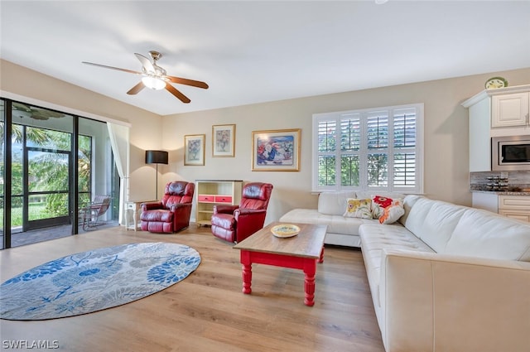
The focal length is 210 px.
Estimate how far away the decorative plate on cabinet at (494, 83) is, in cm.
286.3
